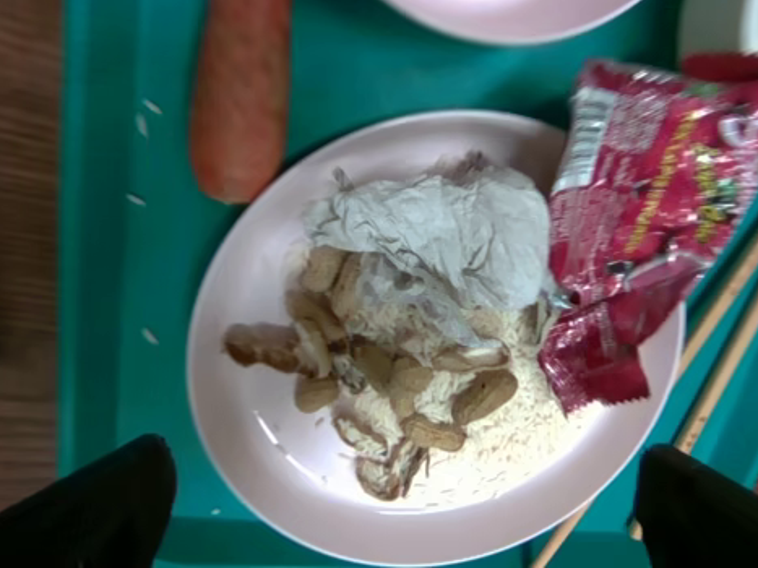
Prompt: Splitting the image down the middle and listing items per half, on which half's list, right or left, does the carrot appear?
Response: left

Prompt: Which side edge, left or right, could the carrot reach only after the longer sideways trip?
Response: right

